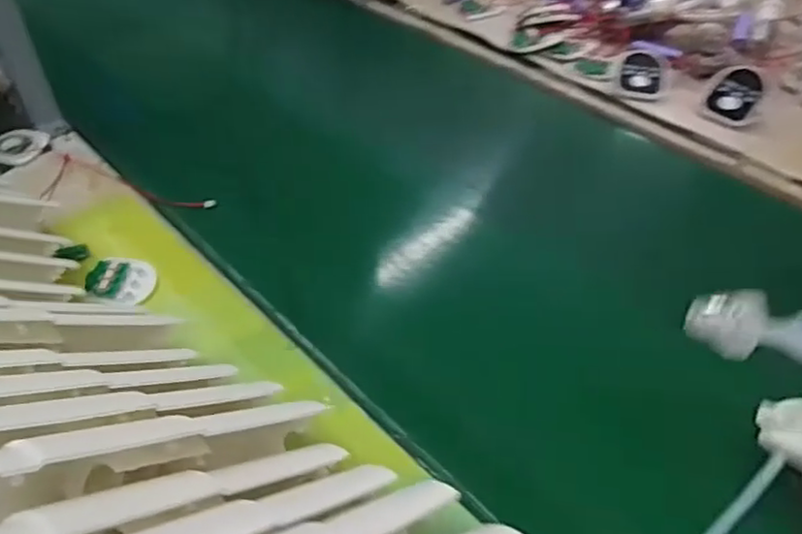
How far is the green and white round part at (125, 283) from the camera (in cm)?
55.3
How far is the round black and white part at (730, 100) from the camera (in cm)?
66.2
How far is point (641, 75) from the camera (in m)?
0.695
